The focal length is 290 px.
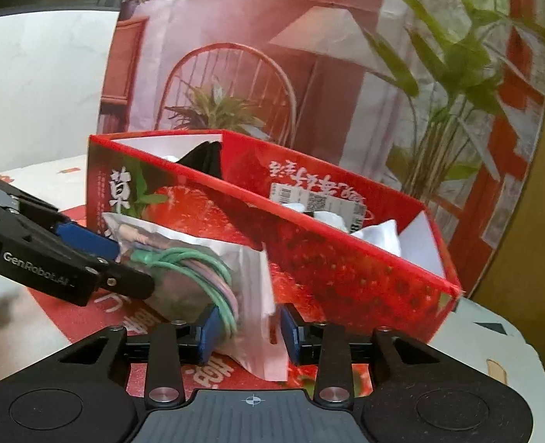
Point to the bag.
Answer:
[201,281]

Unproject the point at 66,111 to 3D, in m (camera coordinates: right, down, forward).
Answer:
(-0.845, -0.483, 0.929)

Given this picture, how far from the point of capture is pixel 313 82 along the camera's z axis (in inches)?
22.80

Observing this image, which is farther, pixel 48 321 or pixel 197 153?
pixel 197 153

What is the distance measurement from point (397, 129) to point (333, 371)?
57.6cm

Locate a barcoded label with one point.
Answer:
(318,203)

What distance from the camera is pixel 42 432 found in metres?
0.030

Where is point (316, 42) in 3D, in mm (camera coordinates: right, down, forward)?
(103, -394, 549)

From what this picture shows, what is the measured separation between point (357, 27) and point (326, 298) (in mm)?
593

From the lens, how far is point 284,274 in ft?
0.554

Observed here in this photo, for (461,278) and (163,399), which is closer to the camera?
(163,399)

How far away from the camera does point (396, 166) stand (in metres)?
0.558

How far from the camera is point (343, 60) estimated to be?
0.539m

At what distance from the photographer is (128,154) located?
0.202 metres

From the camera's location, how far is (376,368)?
0.253 ft

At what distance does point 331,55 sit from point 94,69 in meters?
0.979

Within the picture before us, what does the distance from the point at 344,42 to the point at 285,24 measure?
0.147 meters

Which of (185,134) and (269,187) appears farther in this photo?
(269,187)

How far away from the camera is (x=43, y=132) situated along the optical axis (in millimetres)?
899
